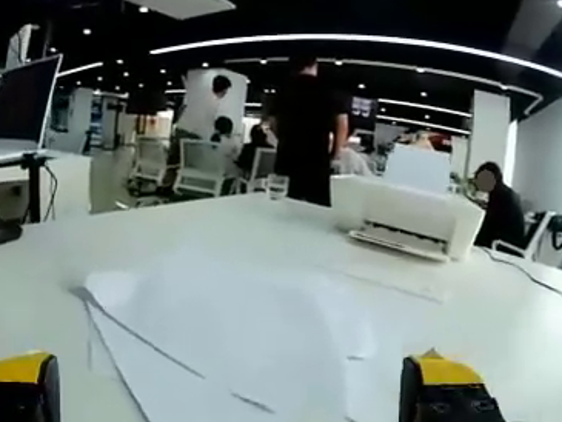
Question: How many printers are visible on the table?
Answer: One printer

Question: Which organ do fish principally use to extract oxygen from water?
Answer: Fish principally use their gills to extract oxygen from water.

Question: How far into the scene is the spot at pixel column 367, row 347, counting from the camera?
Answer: It's roughly 0.340m from the lens.

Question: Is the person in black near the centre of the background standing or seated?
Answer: The person in black near the centre of the background is standing.

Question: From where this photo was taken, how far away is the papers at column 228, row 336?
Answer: The camera is 0.323m from the papers at column 228, row 336.

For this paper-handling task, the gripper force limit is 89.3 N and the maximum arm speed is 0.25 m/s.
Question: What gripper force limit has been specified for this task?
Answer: The specified gripper force limit is 89.3 N.

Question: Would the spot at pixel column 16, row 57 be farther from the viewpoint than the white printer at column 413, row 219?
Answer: yep

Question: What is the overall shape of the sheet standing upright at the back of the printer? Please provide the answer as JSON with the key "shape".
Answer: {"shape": "rectangular"}

